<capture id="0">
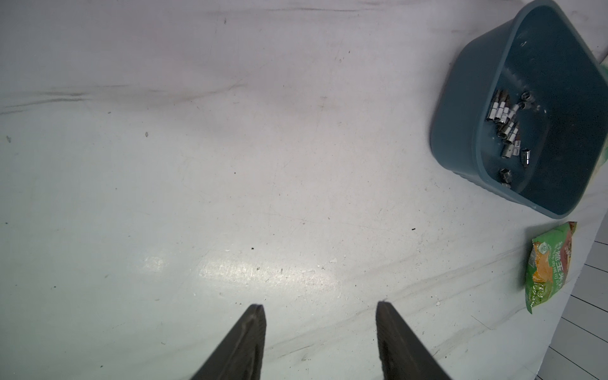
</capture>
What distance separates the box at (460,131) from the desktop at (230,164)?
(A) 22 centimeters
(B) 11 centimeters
(A)
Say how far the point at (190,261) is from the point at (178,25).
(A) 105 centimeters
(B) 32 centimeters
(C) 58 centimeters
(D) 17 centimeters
(D)
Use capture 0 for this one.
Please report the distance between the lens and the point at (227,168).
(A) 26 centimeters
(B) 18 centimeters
(B)
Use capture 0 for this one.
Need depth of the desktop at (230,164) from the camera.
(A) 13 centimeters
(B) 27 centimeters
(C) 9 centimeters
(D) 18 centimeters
(D)
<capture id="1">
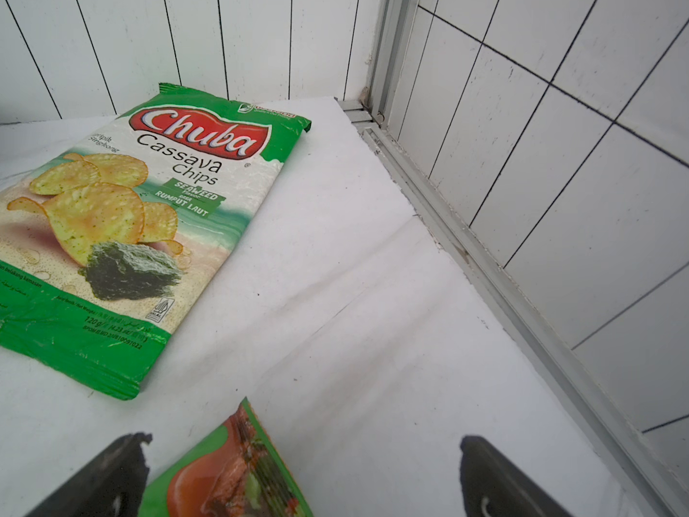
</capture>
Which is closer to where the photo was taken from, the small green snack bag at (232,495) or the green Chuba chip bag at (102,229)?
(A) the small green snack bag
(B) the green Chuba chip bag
(A)
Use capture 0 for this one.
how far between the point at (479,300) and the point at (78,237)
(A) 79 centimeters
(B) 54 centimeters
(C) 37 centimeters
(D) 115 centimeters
(B)
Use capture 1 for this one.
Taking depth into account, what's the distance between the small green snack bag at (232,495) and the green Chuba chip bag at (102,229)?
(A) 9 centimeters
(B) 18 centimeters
(B)
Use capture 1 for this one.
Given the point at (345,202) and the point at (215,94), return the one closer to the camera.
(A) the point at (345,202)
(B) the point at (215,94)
(A)
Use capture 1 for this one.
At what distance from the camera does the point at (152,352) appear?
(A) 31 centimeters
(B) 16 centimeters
(B)
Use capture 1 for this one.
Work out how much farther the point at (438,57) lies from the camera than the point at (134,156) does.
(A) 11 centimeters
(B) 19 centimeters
(A)
